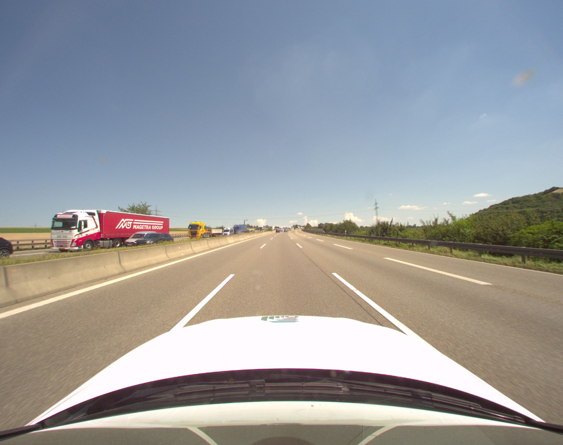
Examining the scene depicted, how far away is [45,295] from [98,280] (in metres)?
1.77

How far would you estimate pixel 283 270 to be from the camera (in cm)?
874

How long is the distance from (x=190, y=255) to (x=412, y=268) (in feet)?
39.6

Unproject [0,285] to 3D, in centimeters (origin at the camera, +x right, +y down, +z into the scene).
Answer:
(-600, 132, 475)

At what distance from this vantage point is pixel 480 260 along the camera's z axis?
10.9 metres

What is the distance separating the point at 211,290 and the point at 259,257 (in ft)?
22.9

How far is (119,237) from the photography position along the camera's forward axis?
25.3 m

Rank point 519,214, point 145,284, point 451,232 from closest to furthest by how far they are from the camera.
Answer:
point 145,284 < point 519,214 < point 451,232

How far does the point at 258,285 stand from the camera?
6369 mm

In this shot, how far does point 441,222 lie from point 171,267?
76.1ft

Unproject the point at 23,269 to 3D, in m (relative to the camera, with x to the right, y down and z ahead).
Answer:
(-6.06, 1.09, 5.23)

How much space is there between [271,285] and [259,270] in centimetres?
260

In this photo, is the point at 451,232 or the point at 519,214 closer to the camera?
the point at 519,214

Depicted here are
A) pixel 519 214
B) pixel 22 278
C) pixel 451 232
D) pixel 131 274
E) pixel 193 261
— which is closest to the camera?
pixel 22 278

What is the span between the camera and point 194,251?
15.6 m

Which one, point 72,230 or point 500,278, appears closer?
point 500,278

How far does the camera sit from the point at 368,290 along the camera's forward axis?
18.8 feet

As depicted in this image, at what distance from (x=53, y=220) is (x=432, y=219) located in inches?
1351

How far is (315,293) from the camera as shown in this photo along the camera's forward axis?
5535mm

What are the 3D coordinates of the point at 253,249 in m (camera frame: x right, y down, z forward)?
(-2.30, 2.19, 18.76)

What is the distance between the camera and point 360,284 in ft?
21.5

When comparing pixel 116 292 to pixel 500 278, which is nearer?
pixel 116 292

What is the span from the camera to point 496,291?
558 centimetres
